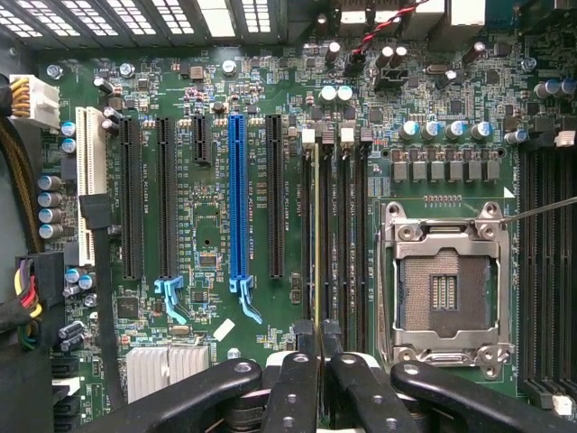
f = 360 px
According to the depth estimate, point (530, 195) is 20.1 cm from the camera.
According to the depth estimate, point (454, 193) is 20.4 cm from the camera.
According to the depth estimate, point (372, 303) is 20.4 cm from the camera.
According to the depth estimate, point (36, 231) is 20.1 cm from the camera.
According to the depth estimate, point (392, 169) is 20.2 cm from the camera.
